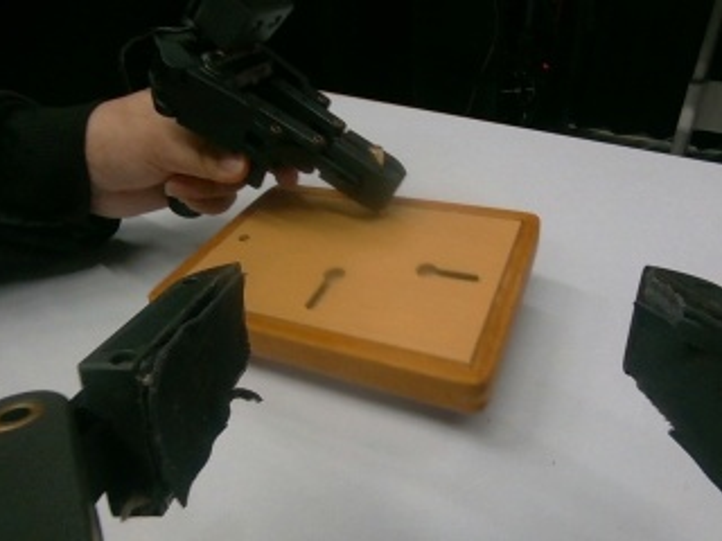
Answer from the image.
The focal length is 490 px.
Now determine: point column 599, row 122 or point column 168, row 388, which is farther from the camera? Point column 599, row 122
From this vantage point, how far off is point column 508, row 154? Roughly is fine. 46 cm
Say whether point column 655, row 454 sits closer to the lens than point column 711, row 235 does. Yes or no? Yes
